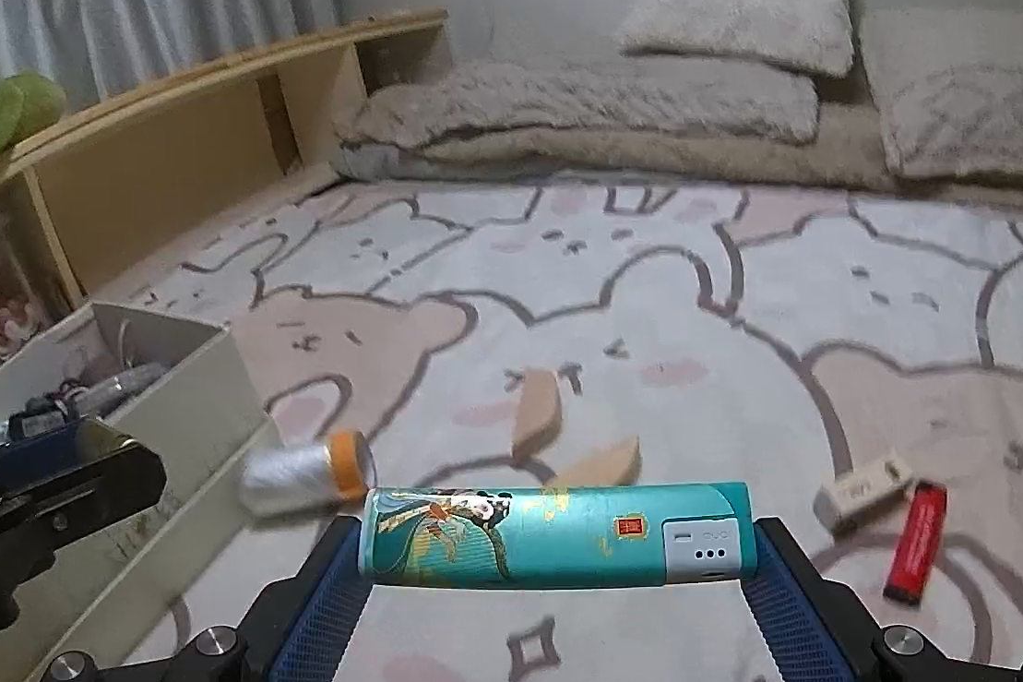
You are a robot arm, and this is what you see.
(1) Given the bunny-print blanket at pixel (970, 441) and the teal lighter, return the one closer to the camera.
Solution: The nearer one is the teal lighter.
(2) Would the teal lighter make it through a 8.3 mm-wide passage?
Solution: No.
